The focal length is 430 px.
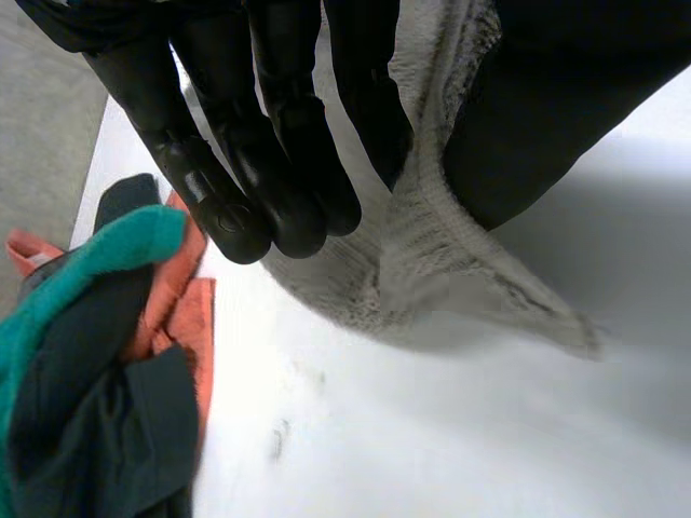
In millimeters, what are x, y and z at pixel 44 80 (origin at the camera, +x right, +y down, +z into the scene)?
(-437, -264, 609)

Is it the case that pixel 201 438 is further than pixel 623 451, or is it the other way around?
pixel 201 438

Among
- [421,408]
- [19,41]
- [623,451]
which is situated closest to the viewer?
[623,451]

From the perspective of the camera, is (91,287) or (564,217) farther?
(91,287)

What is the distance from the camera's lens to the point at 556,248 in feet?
0.49

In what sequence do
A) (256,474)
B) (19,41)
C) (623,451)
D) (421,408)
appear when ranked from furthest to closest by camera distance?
(19,41) > (256,474) > (421,408) > (623,451)

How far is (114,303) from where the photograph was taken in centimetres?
32.0

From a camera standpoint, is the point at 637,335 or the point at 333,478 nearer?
the point at 637,335

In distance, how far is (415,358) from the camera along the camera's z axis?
7.45 inches

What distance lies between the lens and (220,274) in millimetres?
322

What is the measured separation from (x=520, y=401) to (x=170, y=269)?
0.930 feet

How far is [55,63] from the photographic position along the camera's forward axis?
61.6 centimetres

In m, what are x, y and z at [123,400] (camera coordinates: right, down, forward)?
(-0.155, 0.096, 0.292)

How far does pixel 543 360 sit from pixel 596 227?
0.05 metres

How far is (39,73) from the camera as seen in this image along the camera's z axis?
0.60 metres

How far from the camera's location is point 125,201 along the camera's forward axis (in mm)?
407

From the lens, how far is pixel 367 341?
0.693 feet

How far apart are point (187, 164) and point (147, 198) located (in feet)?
1.09

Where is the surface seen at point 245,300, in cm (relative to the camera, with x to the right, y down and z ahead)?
(-7.0, 2.6, 29.3)

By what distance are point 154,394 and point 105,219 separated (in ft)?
0.64

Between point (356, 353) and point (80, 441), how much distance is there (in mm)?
196

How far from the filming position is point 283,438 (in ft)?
0.79

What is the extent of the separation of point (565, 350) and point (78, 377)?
298 millimetres
